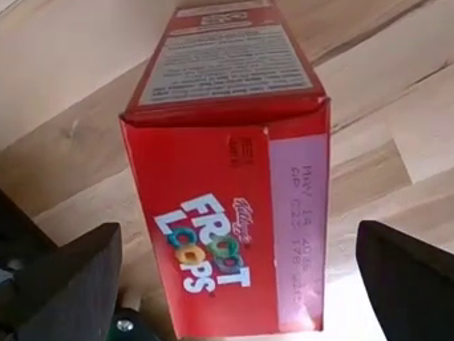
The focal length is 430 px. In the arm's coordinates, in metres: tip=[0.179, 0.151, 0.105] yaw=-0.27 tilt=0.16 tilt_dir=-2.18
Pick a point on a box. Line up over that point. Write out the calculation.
Box: pixel (226, 126)
Going straight down, the gripper lands at: (243, 238)
Error right in the image ≈ -0.005 m
Error up in the image ≈ 0.033 m
Image right, in the arm's axes = (cos(yaw), sin(yaw)) = (cos(-0.27), sin(-0.27)) = (0.964, -0.267)
Image up, in the arm's axes = (-sin(yaw), cos(yaw)) = (0.267, 0.964)
Move = error right × image right + error up × image up = -0.005 × (0.964, -0.267) + 0.033 × (0.267, 0.964) = (0.004, 0.033) m
Goal = tip + move = (0.179, 0.151) + (0.004, 0.033) = (0.183, 0.184) m
Length of the move = √(0.004² + 0.033²) = 0.033 m
Lined up to begin with (within 0.02 m)? 0.033 ≥ 0.02, so no
